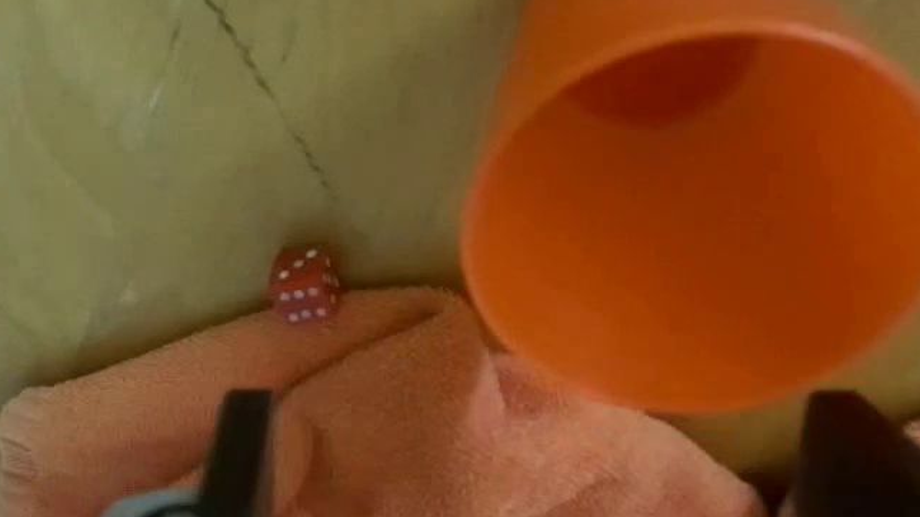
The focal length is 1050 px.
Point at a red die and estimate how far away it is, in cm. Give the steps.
Location: (306, 287)
Opposite edges: (296, 246), (311, 321)
Size in pixels = √((311 - 296)² + (321 - 246)²) = 76 px
Physical size ≈ 2.1 cm
Depth = focal length · physical size / size in pixels = 1050 · 2.1 / 76 = 29.0 cm
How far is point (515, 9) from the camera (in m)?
0.236
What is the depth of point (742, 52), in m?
0.233
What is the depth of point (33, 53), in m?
0.259
